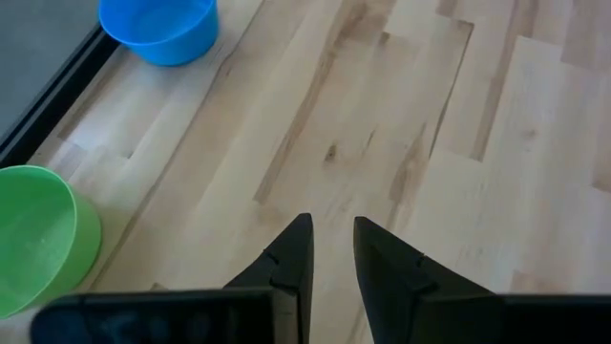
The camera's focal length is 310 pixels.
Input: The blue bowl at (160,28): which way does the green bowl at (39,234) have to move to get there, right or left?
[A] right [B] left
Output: A
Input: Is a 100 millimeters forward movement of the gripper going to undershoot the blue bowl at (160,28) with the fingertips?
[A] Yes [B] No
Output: A
